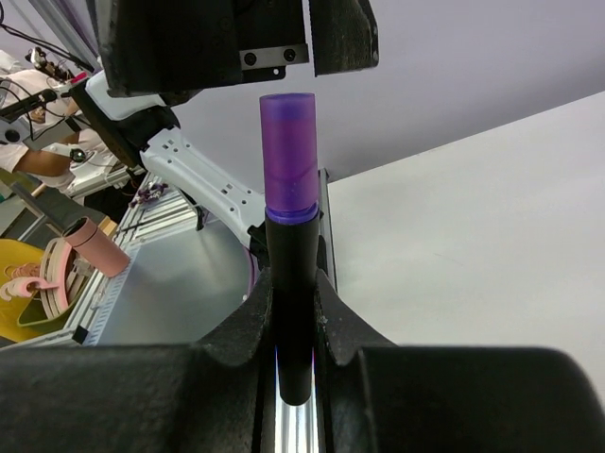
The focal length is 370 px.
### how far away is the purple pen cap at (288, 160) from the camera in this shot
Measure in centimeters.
9.5 cm

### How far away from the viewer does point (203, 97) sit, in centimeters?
69.7 cm

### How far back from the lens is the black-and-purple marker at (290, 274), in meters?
0.113 m

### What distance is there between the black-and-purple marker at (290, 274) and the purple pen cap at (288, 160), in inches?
1.4 in

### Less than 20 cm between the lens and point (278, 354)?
yep

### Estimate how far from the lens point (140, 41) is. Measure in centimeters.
13.7 cm

